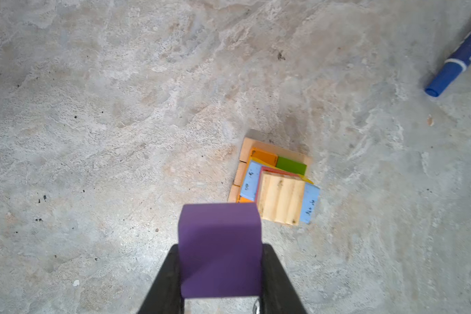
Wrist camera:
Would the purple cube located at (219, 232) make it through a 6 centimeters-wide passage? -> Yes
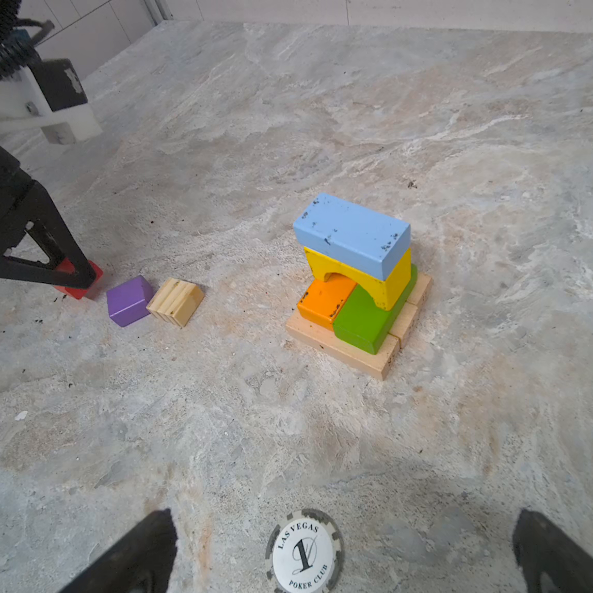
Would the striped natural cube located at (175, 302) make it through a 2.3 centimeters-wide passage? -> No
